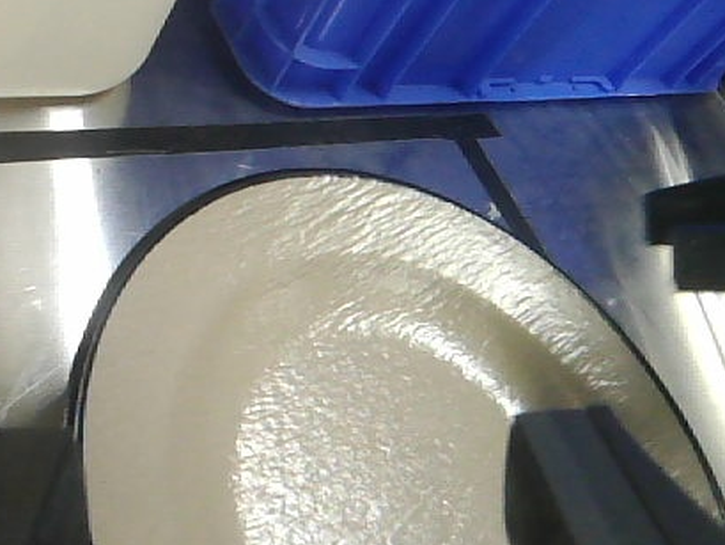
Give the depth of the spot at pixel (52, 366) relative to the camera.
Options: 136 millimeters | 287 millimeters
287 millimeters
Give me the range from the camera to the spot at pixel (45, 190).
Options: 330 millimeters | 685 millimeters
330 millimeters
which of the spot at pixel (506, 361) and the spot at pixel (702, 355) does the camera see from farther away
Options: the spot at pixel (506, 361) | the spot at pixel (702, 355)
the spot at pixel (702, 355)
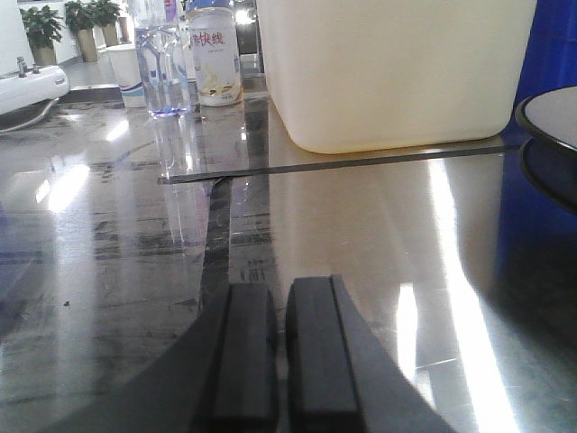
Give the depth of the spot at pixel (151, 217) relative to the camera.
Options: 192 millimeters | 326 millimeters
326 millimeters
Give me the range from the camera to the spot at pixel (65, 78).
Options: 615 millimeters | 1281 millimeters | 2672 millimeters
615 millimeters
which of the spot at pixel (169, 292) and the spot at pixel (334, 342) does the camera see from farther away
Options: the spot at pixel (334, 342) | the spot at pixel (169, 292)
the spot at pixel (169, 292)
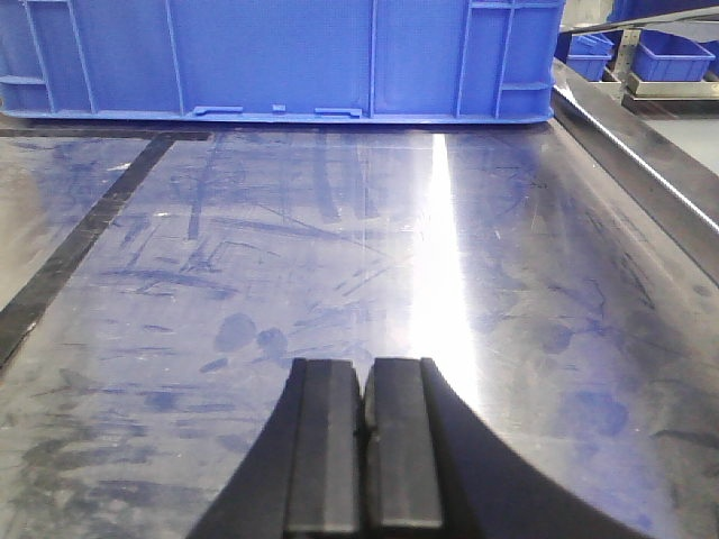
Give the depth of the spot at pixel (413, 420) relative to the camera.
Options: 165 millimeters | 91 millimeters | 50 millimeters
91 millimeters
Give me the range from the camera to the spot at pixel (264, 414).
Options: 413 millimeters | 282 millimeters | 132 millimeters | 193 millimeters
193 millimeters
which of the spot at pixel (118, 154) and the spot at pixel (483, 511) does the camera see from farther away
Options: the spot at pixel (483, 511) | the spot at pixel (118, 154)
the spot at pixel (118, 154)
